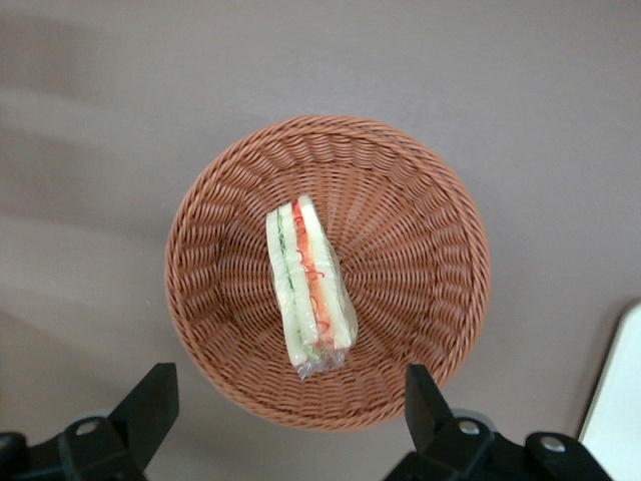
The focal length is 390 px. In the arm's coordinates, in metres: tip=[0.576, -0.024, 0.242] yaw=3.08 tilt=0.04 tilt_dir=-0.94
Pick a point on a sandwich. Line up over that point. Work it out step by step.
Sandwich: at (309, 288)
Spot straight below the gripper: (311, 289)
Offset right in the picture ≈ -0.002 m
Offset up in the picture ≈ 0.001 m
Picture right, in the arm's axes = (cos(yaw), sin(yaw)) = (cos(3.08), sin(3.08)) = (-0.998, 0.062)
Picture up, in the arm's axes = (-sin(yaw), cos(yaw)) = (-0.062, -0.998)
Move = offset right × picture right + offset up × picture up = -0.002 × (-0.998, 0.062) + 0.001 × (-0.062, -0.998) = (0.002, -0.001) m
Target = tip + move = (0.576, -0.024) + (0.002, -0.001) = (0.578, -0.025) m
Distance to move = √(0.002² + (-0.001)²) = 0.002 m
Lined up before the move (within 0.02 m)? 0.002 < 0.02, so yes
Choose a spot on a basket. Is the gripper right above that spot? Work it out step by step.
Basket: at (441, 235)
Spot straight below the gripper: (311, 289)
Offset right in the picture ≈ 0.120 m
Offset up in the picture ≈ 0.032 m
Picture right, in the arm's axes = (cos(yaw), sin(yaw)) = (cos(3.08), sin(3.08)) = (-0.998, 0.062)
Picture up, in the arm's axes = (-sin(yaw), cos(yaw)) = (-0.062, -0.998)
Move = offset right × picture right + offset up × picture up = 0.120 × (-0.998, 0.062) + 0.032 × (-0.062, -0.998) = (-0.122, -0.024) m
Target = tip + move = (0.576, -0.024) + (-0.122, -0.024) = (0.454, -0.048) m
Distance to move = √((-0.122)² + (-0.024)²) = 0.124 m
Lined up (within 0.02 m)? 0.124 ≥ 0.02, so no
